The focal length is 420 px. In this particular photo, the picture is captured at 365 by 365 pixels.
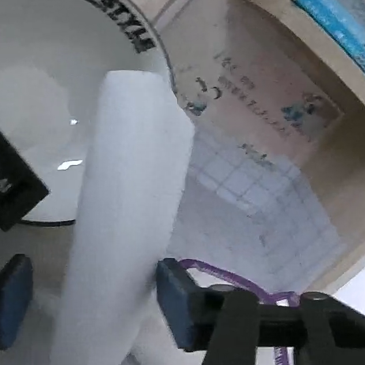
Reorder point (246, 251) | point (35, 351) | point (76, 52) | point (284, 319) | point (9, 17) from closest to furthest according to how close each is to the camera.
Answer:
point (284, 319)
point (35, 351)
point (9, 17)
point (76, 52)
point (246, 251)

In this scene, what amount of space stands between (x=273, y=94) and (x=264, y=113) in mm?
18

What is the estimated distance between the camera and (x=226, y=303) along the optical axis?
95 millimetres

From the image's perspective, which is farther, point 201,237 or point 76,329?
point 201,237

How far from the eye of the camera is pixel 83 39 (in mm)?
200

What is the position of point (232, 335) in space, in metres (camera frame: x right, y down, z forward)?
(0.010, 0.029, 0.079)

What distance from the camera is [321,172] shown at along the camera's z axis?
1.143 ft

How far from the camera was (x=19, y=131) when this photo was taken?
207mm

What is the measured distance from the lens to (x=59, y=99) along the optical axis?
0.693 feet

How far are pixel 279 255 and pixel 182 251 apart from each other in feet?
0.361

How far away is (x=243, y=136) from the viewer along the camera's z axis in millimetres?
352

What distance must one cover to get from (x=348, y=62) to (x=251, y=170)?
173mm

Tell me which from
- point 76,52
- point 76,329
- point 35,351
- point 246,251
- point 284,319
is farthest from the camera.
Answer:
point 246,251

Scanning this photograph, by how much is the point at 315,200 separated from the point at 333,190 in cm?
2.0

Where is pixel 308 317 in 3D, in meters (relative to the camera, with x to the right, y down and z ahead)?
(0.028, 0.029, 0.087)

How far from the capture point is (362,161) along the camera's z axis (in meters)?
0.312

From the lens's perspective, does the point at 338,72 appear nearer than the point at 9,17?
No

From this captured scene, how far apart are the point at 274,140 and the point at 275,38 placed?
8.7 centimetres

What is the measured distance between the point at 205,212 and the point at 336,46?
6.81 inches

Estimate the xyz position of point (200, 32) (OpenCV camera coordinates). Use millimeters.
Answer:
(16, -109, 303)

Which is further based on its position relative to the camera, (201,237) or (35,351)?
(201,237)

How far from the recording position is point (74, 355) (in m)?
0.118

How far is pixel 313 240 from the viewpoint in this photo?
12.74 inches
